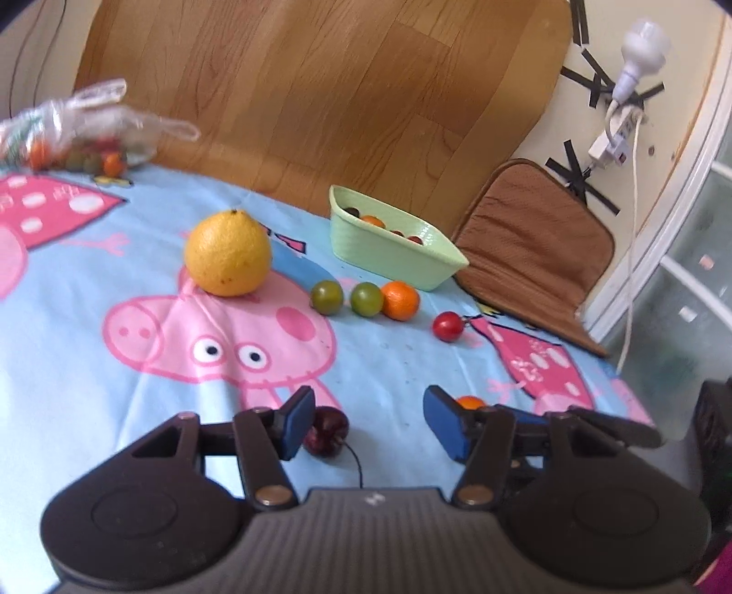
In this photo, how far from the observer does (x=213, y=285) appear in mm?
212

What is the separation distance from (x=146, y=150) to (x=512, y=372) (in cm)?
51.9

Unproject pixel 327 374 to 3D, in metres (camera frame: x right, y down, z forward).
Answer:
(-0.030, 0.039, 0.216)

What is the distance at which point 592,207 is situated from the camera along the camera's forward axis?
0.554 m

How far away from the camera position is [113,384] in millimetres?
134

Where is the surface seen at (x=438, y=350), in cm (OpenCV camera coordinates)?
(5.6, 3.3, 30.0)

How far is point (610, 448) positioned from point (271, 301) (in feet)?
0.764

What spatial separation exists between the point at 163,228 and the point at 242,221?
0.114 m

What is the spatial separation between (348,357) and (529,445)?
0.542 feet

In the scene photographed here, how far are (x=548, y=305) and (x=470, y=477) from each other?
62.9 centimetres

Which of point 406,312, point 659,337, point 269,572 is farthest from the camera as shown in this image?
point 659,337

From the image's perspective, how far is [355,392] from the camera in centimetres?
21.4

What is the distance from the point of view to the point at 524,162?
489 millimetres

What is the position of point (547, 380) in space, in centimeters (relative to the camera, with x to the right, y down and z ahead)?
(19.8, 7.6, 35.1)

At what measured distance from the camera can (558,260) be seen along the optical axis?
1.952 ft

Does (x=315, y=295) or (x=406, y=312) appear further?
(x=406, y=312)

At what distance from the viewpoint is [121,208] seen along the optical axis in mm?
252

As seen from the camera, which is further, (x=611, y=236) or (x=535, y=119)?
(x=611, y=236)

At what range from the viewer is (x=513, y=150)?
1.551ft

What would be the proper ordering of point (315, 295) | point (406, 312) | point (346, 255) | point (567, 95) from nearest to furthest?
point (315, 295), point (406, 312), point (346, 255), point (567, 95)

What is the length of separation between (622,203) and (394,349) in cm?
63.9

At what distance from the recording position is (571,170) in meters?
0.507
